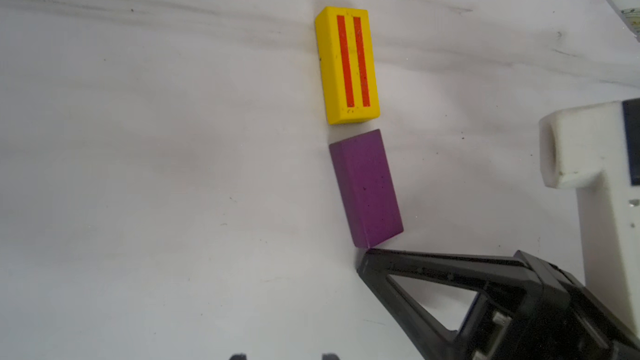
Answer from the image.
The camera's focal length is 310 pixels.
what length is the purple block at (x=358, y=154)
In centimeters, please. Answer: 5.8
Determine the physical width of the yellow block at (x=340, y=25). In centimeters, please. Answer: 3.0
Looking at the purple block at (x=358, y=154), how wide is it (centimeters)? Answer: 3.1
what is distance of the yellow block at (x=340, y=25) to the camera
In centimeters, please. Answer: 16.9
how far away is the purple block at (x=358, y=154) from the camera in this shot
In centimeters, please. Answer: 17.3
